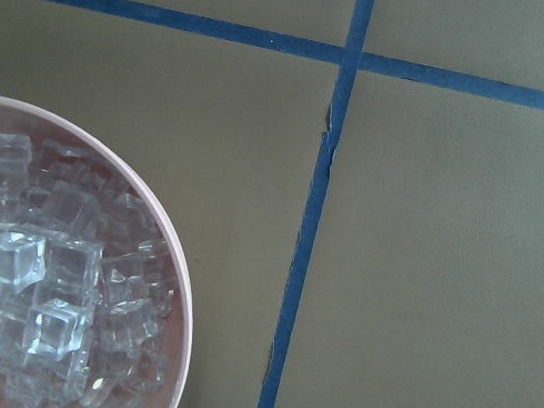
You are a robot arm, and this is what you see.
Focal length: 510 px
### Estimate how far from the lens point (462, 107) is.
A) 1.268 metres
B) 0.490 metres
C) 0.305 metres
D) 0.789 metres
C

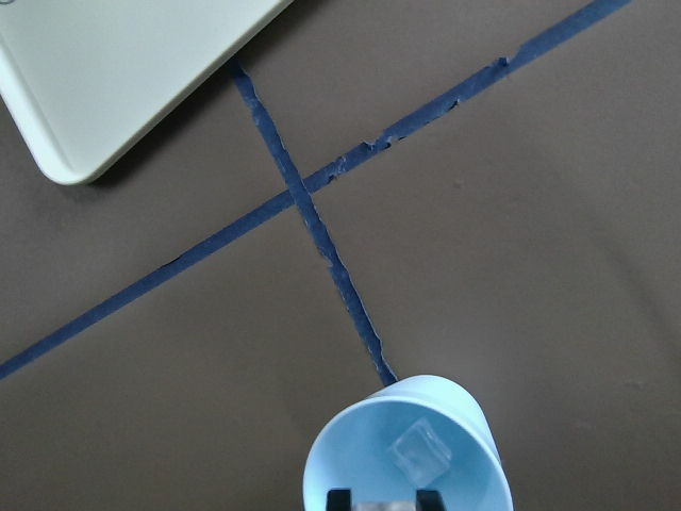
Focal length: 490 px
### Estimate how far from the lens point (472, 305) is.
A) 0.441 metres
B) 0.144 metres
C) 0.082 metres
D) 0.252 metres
D

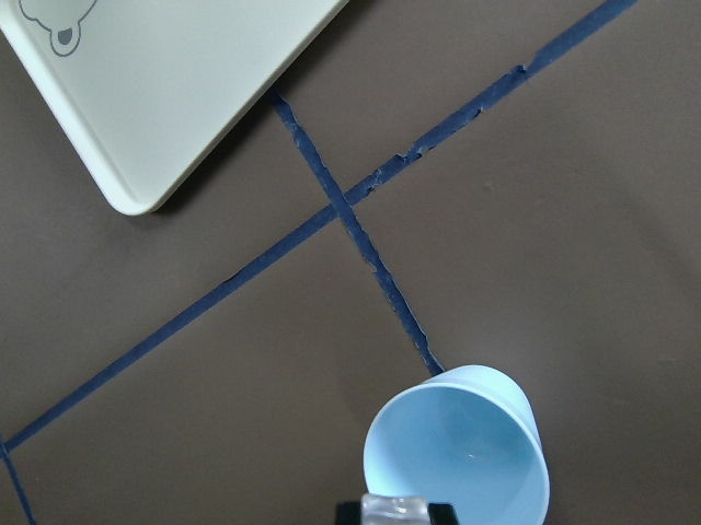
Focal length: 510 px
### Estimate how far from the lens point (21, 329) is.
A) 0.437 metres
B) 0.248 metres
A

